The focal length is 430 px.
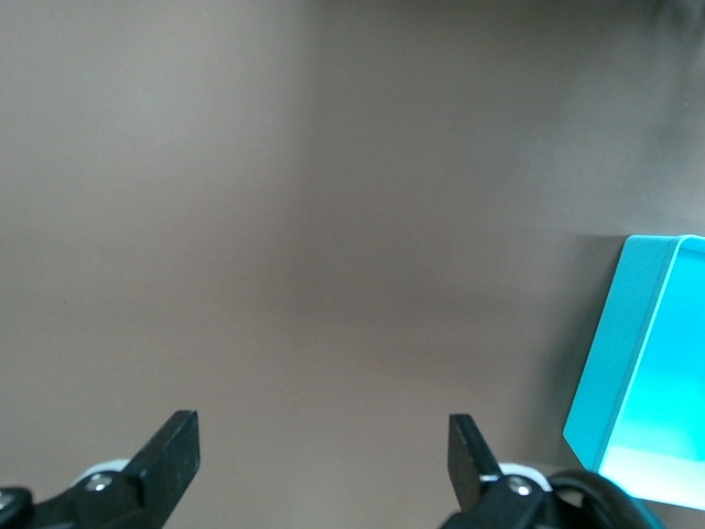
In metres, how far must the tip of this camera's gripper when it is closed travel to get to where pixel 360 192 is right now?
0.405

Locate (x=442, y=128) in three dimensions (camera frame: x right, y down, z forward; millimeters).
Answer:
(108, -171, 527)

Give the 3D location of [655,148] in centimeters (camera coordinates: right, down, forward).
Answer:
(38.4, -15.1, 53.9)

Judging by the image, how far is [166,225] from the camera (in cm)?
53.9

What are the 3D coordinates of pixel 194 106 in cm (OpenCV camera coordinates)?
(-19.5, -19.4, 51.5)

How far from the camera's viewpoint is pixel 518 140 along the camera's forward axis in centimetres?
53.3

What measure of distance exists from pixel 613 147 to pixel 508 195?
0.477 feet

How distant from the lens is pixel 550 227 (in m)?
0.553

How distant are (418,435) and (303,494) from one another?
187 mm

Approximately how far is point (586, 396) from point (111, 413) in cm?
64.7

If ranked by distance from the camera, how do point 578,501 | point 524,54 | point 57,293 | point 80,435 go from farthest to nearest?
1. point 80,435
2. point 57,293
3. point 524,54
4. point 578,501

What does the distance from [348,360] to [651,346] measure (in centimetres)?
42.2

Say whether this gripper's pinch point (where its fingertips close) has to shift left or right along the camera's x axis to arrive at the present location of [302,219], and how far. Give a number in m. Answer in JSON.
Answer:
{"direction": "left", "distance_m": 0.056}

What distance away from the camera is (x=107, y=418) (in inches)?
22.97

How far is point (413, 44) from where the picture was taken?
0.509 metres

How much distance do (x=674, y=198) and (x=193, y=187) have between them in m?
0.621

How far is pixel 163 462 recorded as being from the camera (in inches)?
4.76

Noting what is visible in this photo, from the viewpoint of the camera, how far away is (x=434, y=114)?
52.4 centimetres

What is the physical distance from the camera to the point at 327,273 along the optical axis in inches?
21.86

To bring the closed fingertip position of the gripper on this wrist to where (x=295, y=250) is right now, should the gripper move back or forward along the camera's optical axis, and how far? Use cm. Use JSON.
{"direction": "forward", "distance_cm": 38.5}

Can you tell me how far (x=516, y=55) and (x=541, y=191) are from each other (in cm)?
16.9

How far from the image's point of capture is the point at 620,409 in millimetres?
493

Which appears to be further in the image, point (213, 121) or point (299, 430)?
point (299, 430)

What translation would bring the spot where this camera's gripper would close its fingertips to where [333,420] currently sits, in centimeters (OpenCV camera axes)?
(-2.0, 15.5, 42.9)

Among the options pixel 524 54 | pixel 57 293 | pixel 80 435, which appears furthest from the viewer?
pixel 80 435

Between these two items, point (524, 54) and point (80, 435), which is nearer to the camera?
point (524, 54)
